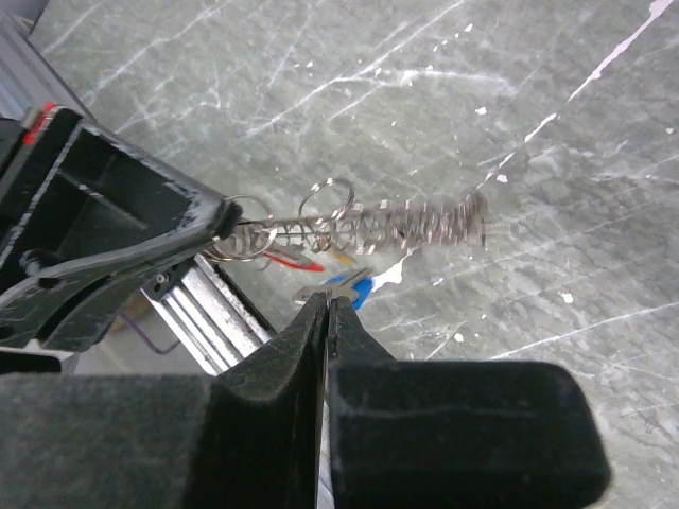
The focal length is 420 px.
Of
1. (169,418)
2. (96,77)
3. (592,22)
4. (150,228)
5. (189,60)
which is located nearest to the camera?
(169,418)

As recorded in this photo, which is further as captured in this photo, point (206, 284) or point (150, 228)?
point (206, 284)

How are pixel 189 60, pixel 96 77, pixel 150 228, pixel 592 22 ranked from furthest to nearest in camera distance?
pixel 96 77
pixel 189 60
pixel 592 22
pixel 150 228

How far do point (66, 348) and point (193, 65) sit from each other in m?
0.338

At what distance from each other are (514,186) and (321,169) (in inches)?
6.77

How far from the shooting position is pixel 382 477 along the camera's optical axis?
0.119ft

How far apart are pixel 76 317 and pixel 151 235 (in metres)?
0.069

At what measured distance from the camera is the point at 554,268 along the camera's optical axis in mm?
341

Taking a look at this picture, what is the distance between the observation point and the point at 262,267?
1.392 ft

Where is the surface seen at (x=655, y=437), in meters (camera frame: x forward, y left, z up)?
(0.328, -0.245, -0.148)

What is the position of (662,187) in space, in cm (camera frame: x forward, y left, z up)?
(31.3, -23.9, 4.9)

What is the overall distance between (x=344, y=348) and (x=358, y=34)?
1.171 feet

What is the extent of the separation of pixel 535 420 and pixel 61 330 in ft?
0.684

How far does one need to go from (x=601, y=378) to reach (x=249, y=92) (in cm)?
40.8

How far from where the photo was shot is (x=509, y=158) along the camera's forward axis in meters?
0.345

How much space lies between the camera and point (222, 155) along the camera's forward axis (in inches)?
16.88

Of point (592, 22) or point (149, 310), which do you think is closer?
point (592, 22)

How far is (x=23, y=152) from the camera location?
0.163 m

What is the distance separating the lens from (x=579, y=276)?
0.336 metres

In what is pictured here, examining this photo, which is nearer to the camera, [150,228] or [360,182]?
[150,228]

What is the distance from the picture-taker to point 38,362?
210mm

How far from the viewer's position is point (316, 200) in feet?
1.316

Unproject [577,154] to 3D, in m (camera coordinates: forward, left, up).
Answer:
(0.329, -0.183, 0.077)
